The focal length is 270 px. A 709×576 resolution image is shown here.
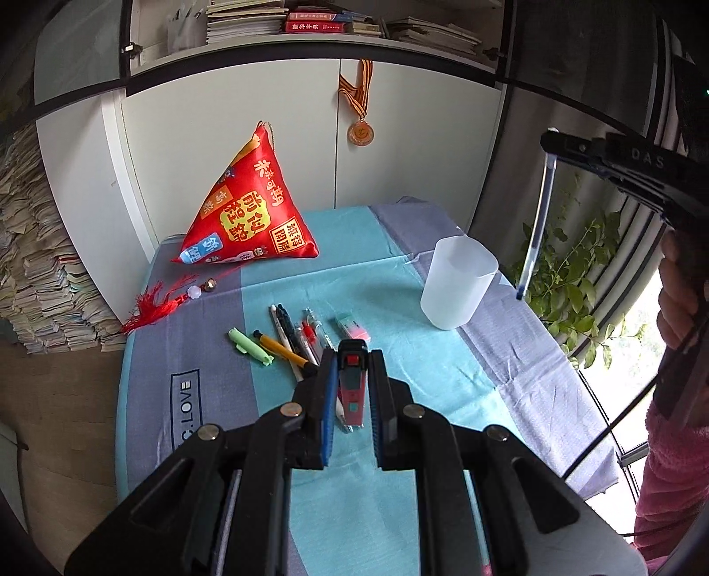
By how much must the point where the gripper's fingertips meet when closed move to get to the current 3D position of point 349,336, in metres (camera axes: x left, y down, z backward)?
(0.007, 0.019, -0.174)

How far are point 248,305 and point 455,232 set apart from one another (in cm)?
38.6

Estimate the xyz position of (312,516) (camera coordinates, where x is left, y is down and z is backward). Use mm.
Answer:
(37, 195, -171)

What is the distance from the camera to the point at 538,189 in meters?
0.676

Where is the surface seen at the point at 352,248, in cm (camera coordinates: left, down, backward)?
(0.6, -6.4, -43.1)

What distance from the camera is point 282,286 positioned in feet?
1.174

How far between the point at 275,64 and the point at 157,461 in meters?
0.703

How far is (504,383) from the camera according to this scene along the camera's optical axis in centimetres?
27.0

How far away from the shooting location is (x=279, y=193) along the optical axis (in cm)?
34.1

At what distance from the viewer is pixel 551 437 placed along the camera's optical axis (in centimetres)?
21.8

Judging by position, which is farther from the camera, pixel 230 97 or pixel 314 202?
pixel 314 202

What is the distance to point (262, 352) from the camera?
0.913 ft

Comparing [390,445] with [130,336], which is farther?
[130,336]

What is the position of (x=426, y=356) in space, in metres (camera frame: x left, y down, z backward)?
(-0.081, 0.077, -0.300)

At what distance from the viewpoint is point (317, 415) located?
73 mm

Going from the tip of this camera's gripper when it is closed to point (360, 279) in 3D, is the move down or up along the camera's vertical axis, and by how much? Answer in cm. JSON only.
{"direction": "up", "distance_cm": 4.9}

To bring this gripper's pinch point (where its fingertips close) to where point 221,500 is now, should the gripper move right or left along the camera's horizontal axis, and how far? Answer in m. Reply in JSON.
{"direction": "left", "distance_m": 0.033}

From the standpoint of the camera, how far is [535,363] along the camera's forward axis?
0.290 metres

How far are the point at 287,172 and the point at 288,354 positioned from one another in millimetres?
511

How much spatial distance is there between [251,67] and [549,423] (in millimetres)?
799

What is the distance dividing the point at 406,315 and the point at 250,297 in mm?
205

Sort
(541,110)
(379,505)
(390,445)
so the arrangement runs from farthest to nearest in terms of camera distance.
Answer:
1. (541,110)
2. (379,505)
3. (390,445)

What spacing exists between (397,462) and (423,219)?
0.503 m

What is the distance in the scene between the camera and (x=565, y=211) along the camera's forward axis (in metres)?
0.486

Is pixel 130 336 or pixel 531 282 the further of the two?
pixel 531 282

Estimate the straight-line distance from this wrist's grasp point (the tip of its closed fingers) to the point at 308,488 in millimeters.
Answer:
158

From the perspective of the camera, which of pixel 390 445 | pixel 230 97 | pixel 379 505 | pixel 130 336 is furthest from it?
pixel 230 97
